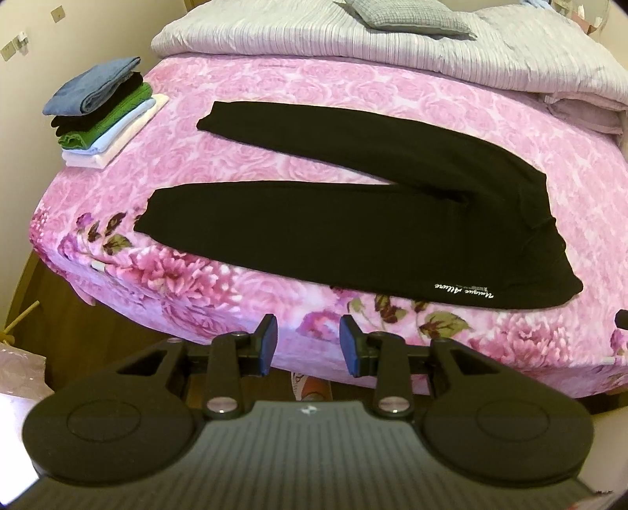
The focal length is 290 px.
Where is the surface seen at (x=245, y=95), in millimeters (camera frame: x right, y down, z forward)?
(-183, -441, 707)

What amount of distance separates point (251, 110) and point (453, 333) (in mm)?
654

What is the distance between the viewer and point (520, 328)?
0.368 m

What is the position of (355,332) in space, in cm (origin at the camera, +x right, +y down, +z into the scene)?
(1.8, 3.2, 11.4)

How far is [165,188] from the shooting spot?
536 millimetres

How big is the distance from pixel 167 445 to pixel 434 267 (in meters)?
0.436

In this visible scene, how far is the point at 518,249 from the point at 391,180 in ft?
0.896

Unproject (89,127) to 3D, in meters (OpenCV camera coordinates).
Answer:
(-0.543, -0.310, 0.506)

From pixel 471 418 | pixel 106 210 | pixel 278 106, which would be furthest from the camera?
pixel 278 106

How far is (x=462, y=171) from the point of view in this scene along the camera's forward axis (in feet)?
1.697

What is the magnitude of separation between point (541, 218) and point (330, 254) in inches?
17.91

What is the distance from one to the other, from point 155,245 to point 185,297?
12.1 centimetres

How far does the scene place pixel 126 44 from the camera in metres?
1.313

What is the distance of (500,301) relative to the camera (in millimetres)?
385

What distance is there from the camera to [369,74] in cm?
73.3

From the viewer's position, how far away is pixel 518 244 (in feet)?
1.412

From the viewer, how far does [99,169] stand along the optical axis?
58.8 centimetres

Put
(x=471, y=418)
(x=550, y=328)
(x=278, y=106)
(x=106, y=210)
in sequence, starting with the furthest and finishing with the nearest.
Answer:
(x=278, y=106)
(x=106, y=210)
(x=550, y=328)
(x=471, y=418)

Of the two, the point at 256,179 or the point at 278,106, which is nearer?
the point at 256,179

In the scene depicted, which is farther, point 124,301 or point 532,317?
point 124,301

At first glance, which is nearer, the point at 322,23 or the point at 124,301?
the point at 124,301

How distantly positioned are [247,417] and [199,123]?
74.6 cm

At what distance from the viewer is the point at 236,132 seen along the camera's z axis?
0.612m
